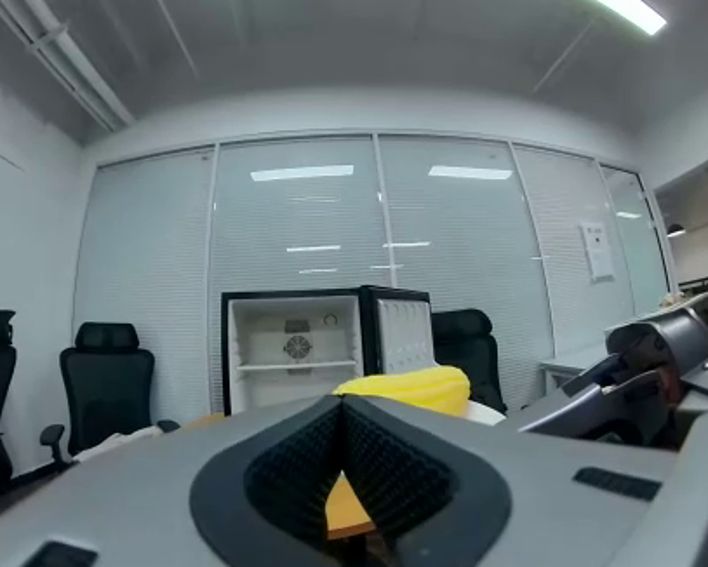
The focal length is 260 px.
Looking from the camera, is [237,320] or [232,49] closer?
[237,320]

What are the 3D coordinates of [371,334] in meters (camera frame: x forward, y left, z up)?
(0.703, -0.047, -0.139)

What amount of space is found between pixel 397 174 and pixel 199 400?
178.7 cm

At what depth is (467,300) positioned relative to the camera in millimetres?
1483

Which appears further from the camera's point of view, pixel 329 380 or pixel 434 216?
pixel 434 216

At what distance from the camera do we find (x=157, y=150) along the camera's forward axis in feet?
4.867

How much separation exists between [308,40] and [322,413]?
9.240 ft

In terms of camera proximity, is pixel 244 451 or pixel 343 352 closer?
pixel 244 451

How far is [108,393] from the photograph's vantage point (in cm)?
97.5

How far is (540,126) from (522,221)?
1.104m

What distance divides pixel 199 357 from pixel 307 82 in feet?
6.804

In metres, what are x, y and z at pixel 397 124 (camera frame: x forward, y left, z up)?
(1.677, -0.320, 1.134)

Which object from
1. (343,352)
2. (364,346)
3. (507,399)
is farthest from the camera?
(507,399)

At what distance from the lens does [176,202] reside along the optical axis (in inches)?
56.70

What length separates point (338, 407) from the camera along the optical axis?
0.102 m

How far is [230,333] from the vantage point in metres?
0.668

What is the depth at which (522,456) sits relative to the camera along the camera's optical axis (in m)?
0.058

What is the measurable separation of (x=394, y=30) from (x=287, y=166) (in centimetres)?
193.4

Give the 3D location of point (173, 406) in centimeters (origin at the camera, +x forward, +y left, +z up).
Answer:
(121.1, 99.6, -69.8)

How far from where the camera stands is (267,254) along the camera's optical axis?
1429 millimetres

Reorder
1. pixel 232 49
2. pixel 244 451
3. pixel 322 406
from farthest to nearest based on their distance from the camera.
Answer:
pixel 232 49, pixel 322 406, pixel 244 451

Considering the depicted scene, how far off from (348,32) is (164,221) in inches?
91.81

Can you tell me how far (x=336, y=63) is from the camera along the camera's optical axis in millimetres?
1756
